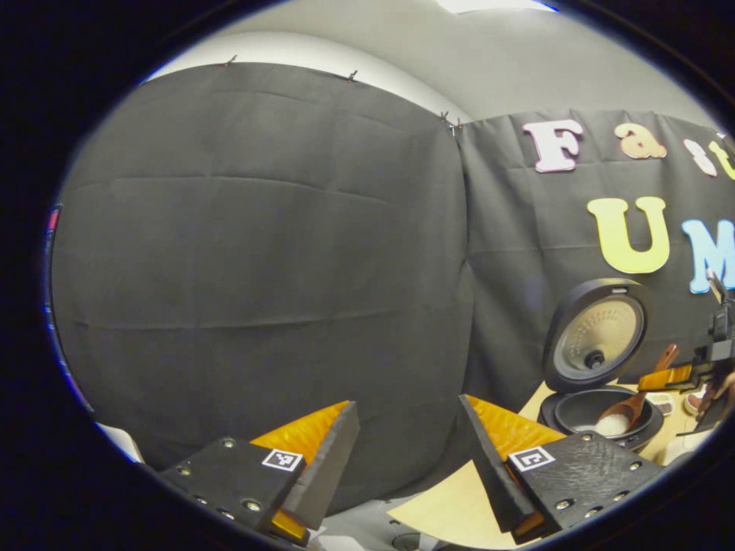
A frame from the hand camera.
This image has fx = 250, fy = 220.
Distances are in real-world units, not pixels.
Give an estimate of the distance between the spot at pixel (258, 127) and the spot at pixel (347, 370). 85.7 cm
Say the depth of the spot at pixel (269, 376). 53.8 cm
what's the real distance the spot at pixel (380, 223) to the spot at pixel (269, 376) 61.2 cm
Estimate, in the real 3D scene, the distance from the spot at pixel (516, 246) to the spot at pixel (212, 209). 105.2 cm
Less than 30 cm from the camera: is that where the spot at pixel (258, 127) is? Write 1 for yes and 0 for no. 0
Can you tell how far the spot at pixel (529, 301) is from the camera? 79.6 cm
